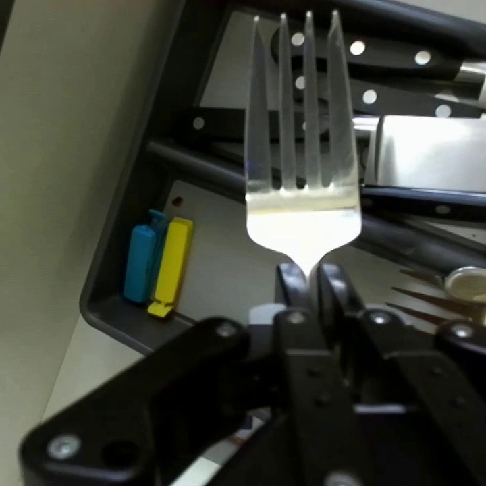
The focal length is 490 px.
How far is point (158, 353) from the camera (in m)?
0.11
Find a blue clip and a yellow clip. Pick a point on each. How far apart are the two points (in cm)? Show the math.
Blue clip: at (149, 233), depth ~ 29.9 cm
Yellow clip: at (176, 248), depth ~ 31.4 cm
Difference across the image ~ 1.8 cm
Depth difference = 31.4 - 29.9 = 1.5 cm
Straight-line distance = sqrt(difference across the image**2 + depth difference**2) = sqrt(1.8**2 + 1.5**2) = 2.3 cm
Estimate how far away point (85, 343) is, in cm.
36.7
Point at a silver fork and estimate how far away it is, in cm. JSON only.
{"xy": [302, 218], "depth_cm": 16.6}
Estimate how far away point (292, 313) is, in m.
0.13
